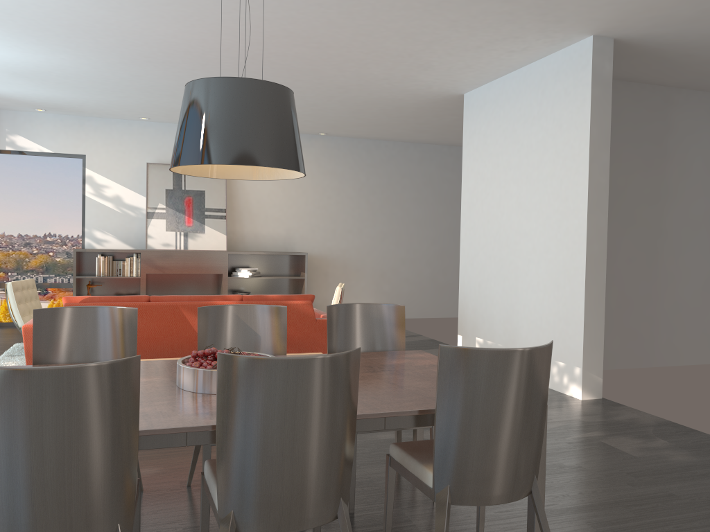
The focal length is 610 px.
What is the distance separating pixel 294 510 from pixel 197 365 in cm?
80

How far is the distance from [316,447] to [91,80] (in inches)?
258

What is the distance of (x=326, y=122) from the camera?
933 centimetres

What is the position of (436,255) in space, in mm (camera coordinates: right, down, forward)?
(1483, -85, 11191)

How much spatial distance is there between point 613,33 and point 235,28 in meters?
3.22

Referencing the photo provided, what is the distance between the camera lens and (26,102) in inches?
328

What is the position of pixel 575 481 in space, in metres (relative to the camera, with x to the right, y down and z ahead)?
(1.25, 1.25, 3.47)

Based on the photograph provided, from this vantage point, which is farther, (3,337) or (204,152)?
(3,337)

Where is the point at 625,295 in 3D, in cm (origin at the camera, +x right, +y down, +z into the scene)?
(298, 38, 676)

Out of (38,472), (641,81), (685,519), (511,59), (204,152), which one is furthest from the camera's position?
(641,81)

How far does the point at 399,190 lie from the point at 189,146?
8.70 metres

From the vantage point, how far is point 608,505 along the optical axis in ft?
10.3

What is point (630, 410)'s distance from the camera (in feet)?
16.5

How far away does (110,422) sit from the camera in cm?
176

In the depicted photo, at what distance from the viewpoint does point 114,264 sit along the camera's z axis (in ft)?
29.3

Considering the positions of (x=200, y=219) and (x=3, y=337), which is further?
(x=200, y=219)

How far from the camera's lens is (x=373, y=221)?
1078 centimetres

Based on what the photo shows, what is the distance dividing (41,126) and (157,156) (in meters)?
1.67

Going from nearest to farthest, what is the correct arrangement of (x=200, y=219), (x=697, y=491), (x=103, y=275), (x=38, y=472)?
1. (x=38, y=472)
2. (x=697, y=491)
3. (x=103, y=275)
4. (x=200, y=219)

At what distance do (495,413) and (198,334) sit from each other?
66.1 inches

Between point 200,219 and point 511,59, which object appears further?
point 200,219

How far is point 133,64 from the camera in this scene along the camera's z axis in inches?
254

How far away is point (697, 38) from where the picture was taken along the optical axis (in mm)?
5287
